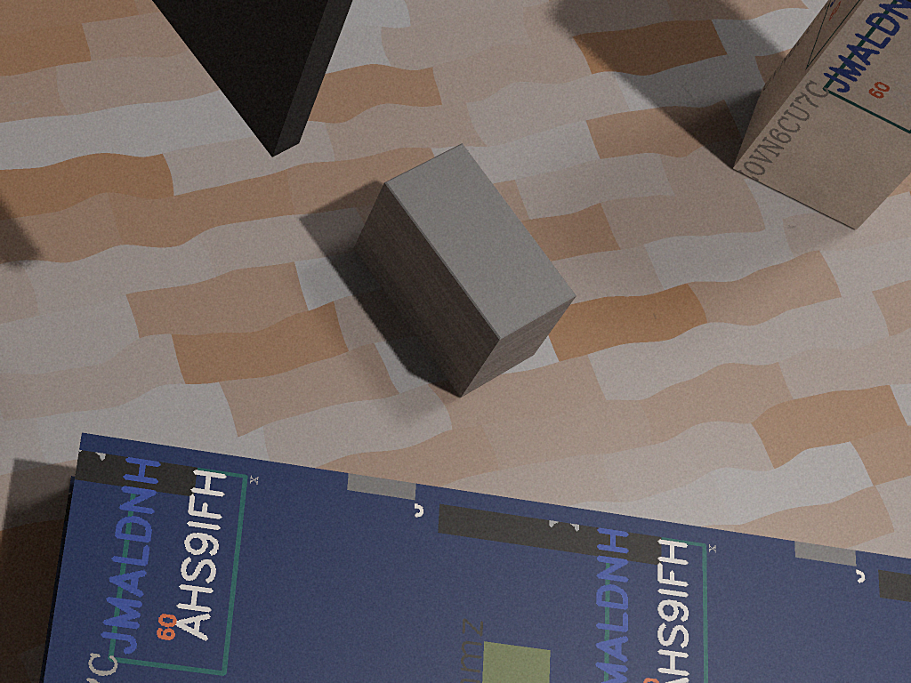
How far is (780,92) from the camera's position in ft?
1.948

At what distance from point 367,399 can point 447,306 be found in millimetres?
37

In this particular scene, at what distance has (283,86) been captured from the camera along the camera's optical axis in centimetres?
41.9

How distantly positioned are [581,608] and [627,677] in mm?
22

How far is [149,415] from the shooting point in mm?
522

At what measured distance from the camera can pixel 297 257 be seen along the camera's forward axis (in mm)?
557

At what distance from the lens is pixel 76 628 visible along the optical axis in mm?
459

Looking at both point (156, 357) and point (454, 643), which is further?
point (156, 357)

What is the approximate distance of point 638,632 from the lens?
1.637ft

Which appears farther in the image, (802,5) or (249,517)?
(802,5)

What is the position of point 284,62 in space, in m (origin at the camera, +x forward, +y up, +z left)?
(0.413, 0.062, 0.038)

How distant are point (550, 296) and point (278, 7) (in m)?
0.151

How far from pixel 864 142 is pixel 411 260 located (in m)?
0.152

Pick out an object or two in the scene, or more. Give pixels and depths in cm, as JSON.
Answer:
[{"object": "block", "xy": [462, 269], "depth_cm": 52.2}]

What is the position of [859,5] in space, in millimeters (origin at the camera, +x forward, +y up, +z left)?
(535, 96, -116)

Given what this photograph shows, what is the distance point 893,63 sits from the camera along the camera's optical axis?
0.549m

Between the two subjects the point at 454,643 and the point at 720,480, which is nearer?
the point at 454,643

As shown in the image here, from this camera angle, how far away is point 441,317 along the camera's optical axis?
1.764ft
